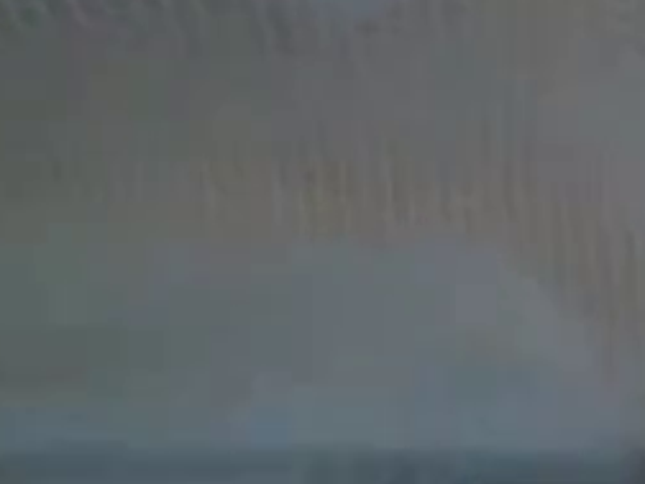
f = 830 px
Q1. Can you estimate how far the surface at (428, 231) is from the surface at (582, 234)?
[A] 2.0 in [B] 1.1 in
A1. [B]

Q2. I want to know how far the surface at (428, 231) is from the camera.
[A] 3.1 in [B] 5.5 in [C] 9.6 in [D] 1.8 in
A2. [B]

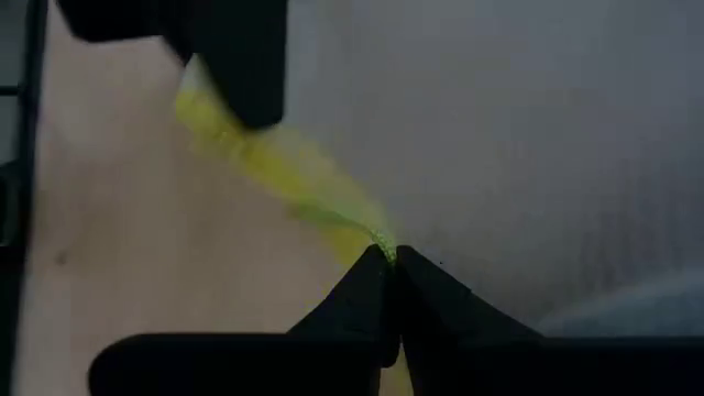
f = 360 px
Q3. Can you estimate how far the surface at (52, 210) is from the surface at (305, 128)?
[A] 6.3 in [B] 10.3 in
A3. [A]

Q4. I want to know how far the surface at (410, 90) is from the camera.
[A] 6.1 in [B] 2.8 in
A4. [A]

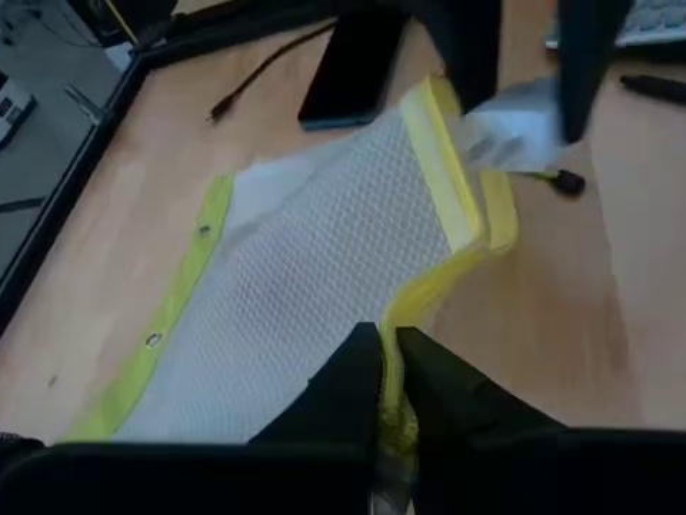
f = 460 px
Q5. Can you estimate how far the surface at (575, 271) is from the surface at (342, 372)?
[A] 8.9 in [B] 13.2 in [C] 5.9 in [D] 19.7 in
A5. [A]

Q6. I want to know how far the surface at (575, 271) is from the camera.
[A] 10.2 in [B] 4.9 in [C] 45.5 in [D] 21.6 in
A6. [A]

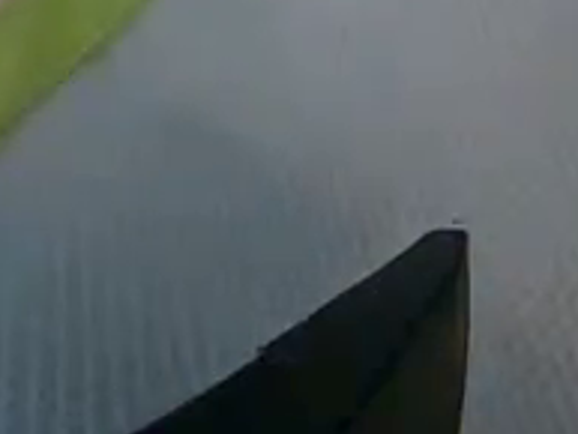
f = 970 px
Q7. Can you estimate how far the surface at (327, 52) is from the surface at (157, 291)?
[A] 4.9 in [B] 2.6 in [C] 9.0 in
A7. [B]

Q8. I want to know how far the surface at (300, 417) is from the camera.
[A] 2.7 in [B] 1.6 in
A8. [A]

